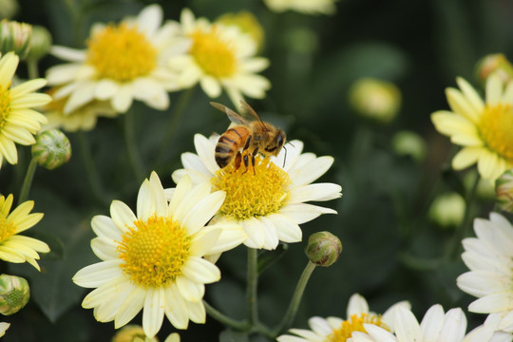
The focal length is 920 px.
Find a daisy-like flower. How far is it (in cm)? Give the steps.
Location: (157, 256)
Edge pixels: (98, 318), (218, 191)
Span in the image = sqrt((218 - 98)^2 + (318 - 191)^2) = 175 px
Actual span ≈ 2.9 cm
Depth = focal length * actual span / span in the image = 920 * 2.9 / 175 = 15.2 cm
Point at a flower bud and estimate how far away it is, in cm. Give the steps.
Location: (375, 99)
Edge pixels: (350, 89), (398, 108)
Span in the image = sqrt((398 - 350)^2 + (108 - 89)^2) = 52 px
Actual span ≈ 1.3 cm
Depth = focal length * actual span / span in the image = 920 * 1.3 / 52 = 23.0 cm
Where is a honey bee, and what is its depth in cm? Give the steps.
Location: (247, 138)
Edge pixels: (218, 142), (284, 134)
Span in the image = sqrt((284 - 218)^2 + (142 - 134)^2) = 66 px
Actual span ≈ 1.2 cm
Depth = focal length * actual span / span in the image = 920 * 1.2 / 66 = 16.7 cm
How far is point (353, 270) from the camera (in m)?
0.201
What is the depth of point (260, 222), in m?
0.158
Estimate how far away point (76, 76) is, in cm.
19.6
